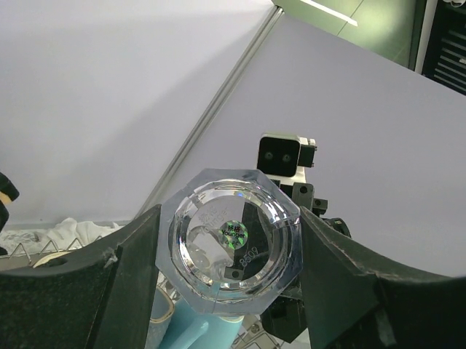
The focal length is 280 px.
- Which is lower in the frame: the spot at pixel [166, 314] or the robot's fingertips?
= the spot at pixel [166, 314]
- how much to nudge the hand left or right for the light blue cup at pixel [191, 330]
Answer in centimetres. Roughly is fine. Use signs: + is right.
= -4
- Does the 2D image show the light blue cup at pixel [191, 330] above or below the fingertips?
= below
